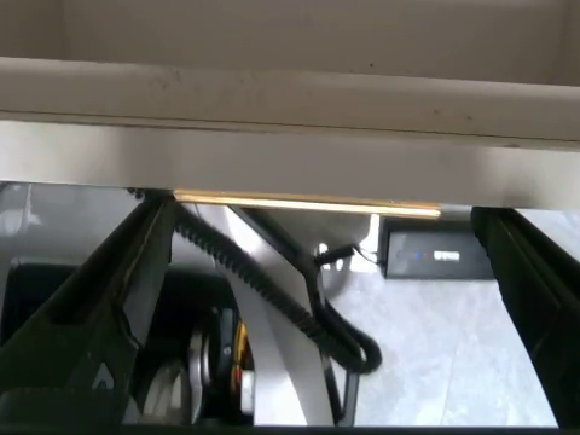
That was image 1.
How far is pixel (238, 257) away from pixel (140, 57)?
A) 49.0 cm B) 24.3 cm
B
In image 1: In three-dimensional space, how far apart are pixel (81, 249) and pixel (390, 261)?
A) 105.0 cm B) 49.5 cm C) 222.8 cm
B
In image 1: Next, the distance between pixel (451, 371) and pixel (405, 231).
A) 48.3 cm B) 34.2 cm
B
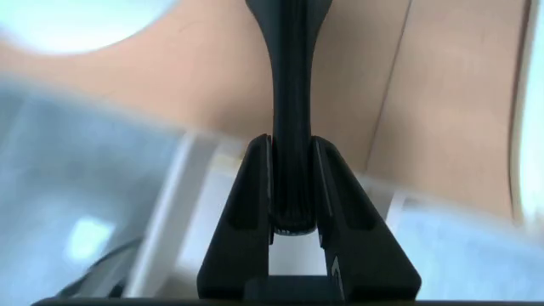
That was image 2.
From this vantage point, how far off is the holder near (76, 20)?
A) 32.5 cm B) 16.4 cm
B
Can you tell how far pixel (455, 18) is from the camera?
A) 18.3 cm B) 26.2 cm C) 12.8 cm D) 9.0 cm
A
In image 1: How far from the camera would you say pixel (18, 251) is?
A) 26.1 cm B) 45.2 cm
B
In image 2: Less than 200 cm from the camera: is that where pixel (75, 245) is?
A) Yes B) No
A
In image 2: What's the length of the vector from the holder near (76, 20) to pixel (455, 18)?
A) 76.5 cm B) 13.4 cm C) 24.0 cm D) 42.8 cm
C
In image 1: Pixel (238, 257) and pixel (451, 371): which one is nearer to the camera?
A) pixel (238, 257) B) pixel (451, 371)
A
